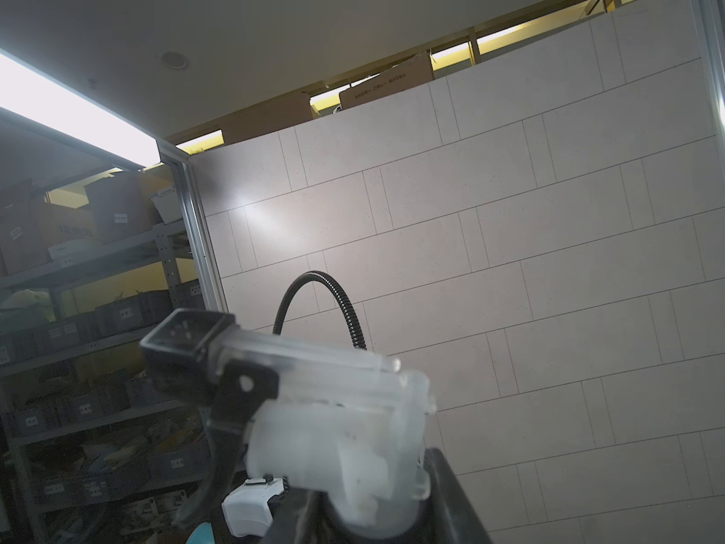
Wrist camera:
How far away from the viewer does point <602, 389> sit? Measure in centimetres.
57 cm
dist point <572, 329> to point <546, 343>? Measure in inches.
2 in
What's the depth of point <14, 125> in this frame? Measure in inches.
16 in
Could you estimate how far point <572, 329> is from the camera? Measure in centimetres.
58 cm
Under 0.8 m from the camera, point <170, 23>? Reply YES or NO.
NO
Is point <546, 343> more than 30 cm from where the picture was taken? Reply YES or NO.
YES
